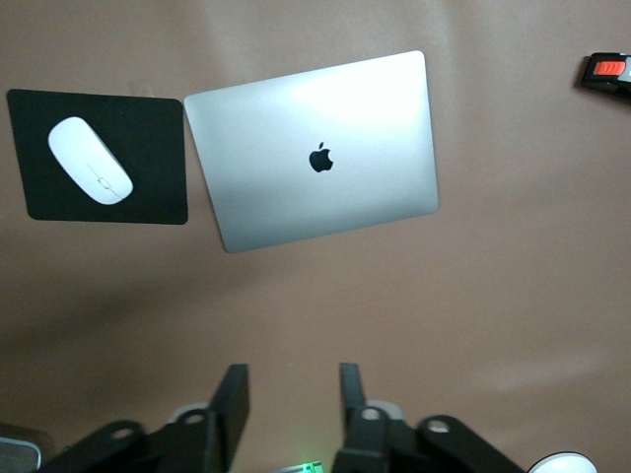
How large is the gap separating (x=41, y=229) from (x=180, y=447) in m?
0.532

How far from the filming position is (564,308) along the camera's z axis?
60.7 centimetres

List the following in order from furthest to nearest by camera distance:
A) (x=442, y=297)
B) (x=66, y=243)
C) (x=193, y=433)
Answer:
(x=442, y=297), (x=66, y=243), (x=193, y=433)

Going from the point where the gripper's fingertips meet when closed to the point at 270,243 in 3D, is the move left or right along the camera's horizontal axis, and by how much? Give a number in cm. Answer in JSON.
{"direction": "left", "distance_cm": 5.6}

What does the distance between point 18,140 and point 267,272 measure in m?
0.354

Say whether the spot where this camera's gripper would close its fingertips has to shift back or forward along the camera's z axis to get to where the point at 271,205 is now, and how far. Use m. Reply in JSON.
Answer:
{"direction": "forward", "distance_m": 0.350}

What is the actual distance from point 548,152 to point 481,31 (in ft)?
0.621

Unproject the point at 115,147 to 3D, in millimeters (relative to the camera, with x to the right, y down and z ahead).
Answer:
(-257, -119, 482)

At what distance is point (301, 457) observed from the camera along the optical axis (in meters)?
0.656

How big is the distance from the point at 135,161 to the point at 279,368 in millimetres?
366

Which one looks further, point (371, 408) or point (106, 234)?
point (106, 234)

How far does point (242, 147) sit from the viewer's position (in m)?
0.489

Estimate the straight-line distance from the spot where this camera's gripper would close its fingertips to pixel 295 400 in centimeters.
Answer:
49.7

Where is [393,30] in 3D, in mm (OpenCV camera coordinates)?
(93, -259, 467)

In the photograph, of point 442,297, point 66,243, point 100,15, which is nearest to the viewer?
point 100,15

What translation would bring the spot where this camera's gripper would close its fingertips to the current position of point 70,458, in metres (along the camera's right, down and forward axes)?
(-0.053, -0.006, -0.067)

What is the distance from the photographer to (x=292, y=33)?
45.9cm

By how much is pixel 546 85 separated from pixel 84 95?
588 mm

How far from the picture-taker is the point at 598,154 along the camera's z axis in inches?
21.01

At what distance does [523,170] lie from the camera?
533 mm

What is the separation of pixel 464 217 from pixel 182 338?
451mm

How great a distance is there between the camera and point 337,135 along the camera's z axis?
494 mm

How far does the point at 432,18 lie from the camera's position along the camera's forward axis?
18.36 inches

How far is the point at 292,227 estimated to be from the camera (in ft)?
1.726

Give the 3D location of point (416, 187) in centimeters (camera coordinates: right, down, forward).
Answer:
(13.4, -7.3, 52.4)

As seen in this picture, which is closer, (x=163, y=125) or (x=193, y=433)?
(x=193, y=433)

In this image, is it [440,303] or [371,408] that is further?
[440,303]
